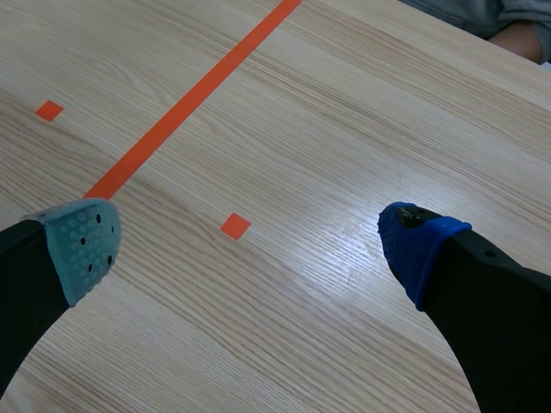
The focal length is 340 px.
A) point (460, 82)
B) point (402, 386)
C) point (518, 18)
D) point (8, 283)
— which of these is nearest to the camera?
point (8, 283)

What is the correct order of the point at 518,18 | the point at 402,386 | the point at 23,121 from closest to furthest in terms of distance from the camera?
1. the point at 402,386
2. the point at 23,121
3. the point at 518,18

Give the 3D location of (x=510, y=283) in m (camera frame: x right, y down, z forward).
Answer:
(0.046, 0.016, 0.067)

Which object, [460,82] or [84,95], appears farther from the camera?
[460,82]

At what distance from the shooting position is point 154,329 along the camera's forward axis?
0.257 m

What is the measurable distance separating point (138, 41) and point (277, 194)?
24.5 centimetres

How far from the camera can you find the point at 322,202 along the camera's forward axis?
32.1cm

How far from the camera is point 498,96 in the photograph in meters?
0.410

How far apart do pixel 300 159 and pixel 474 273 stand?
10.66 inches

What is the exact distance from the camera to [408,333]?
0.914ft

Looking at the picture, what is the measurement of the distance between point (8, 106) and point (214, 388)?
32.6cm

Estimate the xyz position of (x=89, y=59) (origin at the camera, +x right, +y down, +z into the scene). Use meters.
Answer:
(-0.207, -0.157, 0.359)

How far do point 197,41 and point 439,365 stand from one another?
41.0 centimetres

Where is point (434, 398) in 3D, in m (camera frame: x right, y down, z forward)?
(0.120, 0.152, 0.260)

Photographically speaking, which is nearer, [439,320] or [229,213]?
[439,320]

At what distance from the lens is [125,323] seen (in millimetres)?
256

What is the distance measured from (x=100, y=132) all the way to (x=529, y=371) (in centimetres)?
35.7

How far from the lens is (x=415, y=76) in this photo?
1.340 ft

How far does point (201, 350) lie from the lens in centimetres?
25.5

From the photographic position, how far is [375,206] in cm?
32.6

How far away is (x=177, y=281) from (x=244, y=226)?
73 millimetres

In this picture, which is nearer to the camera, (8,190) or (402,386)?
(402,386)

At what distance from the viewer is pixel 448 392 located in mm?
263
